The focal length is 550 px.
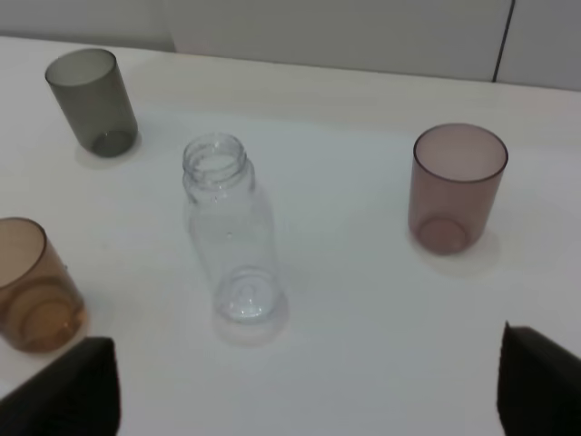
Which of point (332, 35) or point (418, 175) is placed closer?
point (418, 175)

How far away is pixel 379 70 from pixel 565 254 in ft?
1.026

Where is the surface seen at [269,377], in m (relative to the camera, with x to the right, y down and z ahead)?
(-0.017, 0.117, 0.409)

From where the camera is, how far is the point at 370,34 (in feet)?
2.087

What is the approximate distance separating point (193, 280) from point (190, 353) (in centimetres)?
6.8

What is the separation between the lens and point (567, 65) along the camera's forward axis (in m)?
0.605

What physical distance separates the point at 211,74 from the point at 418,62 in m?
0.250

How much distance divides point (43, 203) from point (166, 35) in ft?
0.939

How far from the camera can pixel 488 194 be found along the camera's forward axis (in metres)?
0.416

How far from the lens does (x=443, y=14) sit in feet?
1.961

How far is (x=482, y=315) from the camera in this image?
16.99 inches

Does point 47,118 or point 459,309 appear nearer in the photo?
point 459,309

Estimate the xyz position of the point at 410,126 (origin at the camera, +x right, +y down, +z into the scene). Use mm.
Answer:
(126, -99, 592)

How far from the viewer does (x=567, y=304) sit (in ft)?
1.426

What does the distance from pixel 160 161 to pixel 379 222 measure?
0.237m

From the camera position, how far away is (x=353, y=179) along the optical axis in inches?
21.24

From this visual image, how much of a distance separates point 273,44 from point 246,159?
375mm

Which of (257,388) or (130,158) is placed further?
(130,158)

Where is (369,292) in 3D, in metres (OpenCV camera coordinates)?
(0.063, 0.060, 0.450)

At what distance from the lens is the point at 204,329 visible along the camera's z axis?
17.26 inches

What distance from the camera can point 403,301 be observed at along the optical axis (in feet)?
1.454
